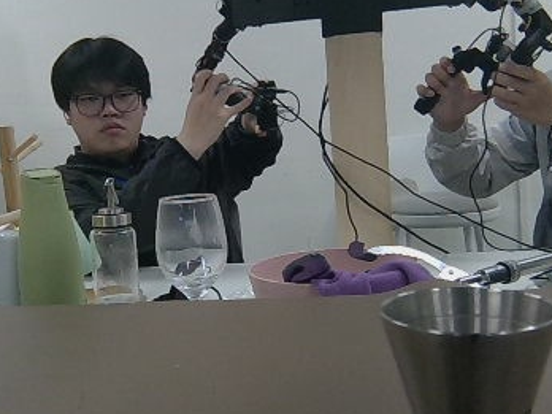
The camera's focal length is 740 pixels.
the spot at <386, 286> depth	0.768 m.
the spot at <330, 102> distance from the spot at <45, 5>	1.665 m.
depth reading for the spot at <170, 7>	2.529 m.
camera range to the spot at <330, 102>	1.259 m.
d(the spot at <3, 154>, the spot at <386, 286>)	0.611 m.
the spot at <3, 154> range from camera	1.060 m.
